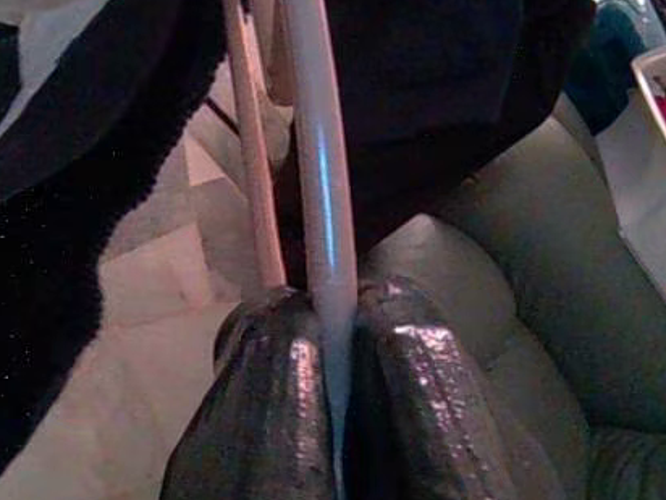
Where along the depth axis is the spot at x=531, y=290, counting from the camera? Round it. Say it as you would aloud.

Ninety centimetres.

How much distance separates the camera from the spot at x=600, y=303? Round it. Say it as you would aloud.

Ninety-one centimetres.

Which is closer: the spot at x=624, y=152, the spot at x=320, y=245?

The spot at x=320, y=245.

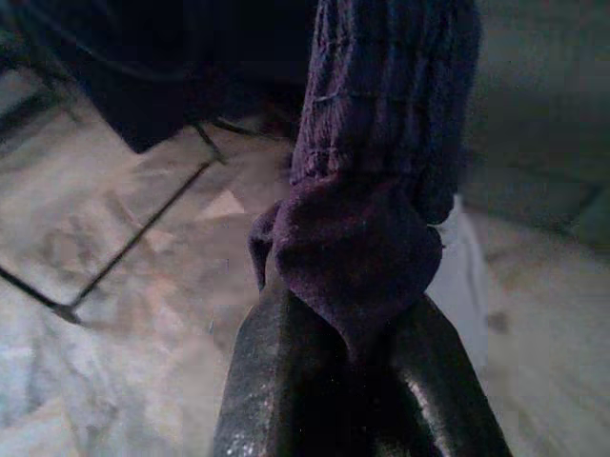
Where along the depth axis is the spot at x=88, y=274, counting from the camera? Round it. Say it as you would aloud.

Ninety centimetres.

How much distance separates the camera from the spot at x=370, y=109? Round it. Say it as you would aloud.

Seven centimetres.

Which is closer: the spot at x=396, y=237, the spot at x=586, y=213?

The spot at x=396, y=237.

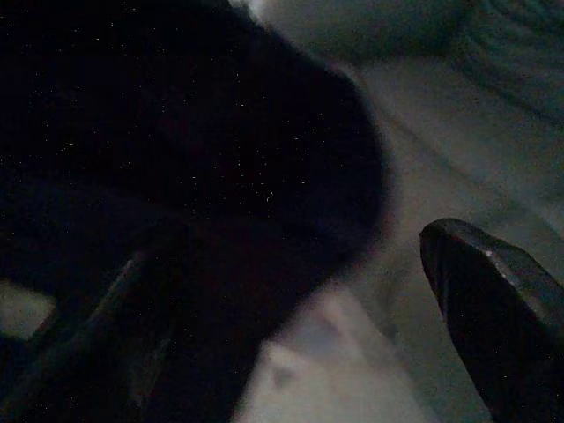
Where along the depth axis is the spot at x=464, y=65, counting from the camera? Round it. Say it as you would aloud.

Eighty-one centimetres.

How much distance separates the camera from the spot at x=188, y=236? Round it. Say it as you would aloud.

Nine centimetres.

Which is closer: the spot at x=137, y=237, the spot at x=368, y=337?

The spot at x=137, y=237.

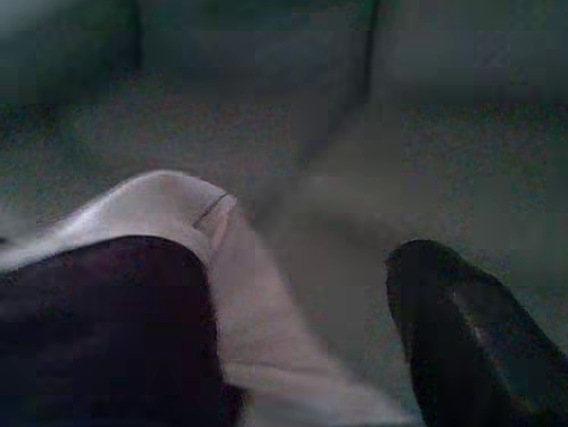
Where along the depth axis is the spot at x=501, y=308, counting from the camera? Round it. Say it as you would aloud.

Seven centimetres.

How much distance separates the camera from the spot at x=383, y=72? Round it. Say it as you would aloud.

Seventy-seven centimetres.

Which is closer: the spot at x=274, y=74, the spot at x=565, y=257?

The spot at x=565, y=257.

